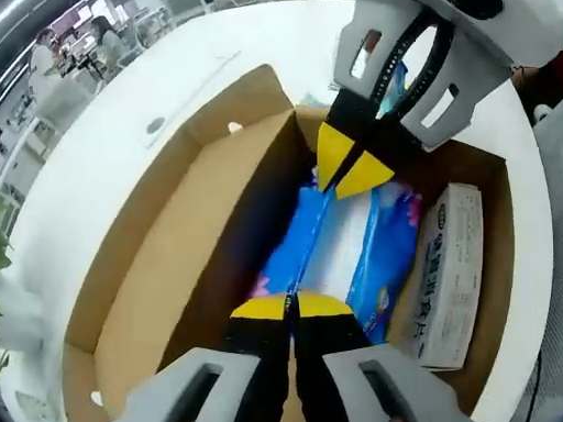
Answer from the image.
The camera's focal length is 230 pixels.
depth from camera for point column 324, row 273
=> 13.2 centimetres
Taking depth into account, what's the distance between point column 246, row 36 and point column 179, row 144?
=> 39.7 centimetres
How distant is point column 229, row 155 from point column 400, row 335?
=> 18.8 centimetres
Which has the lower depth value, point column 400, row 335 or point column 229, row 155?
=> Point column 400, row 335
Is point column 208, row 113 less than 10 centimetres from the camera? (yes/no)
=> No
Does point column 179, row 144 sit beyond the 10 centimetres mark from the camera? (yes/no)
=> Yes
point column 246, row 36 vs point column 274, row 196, which is further away
=> Point column 246, row 36
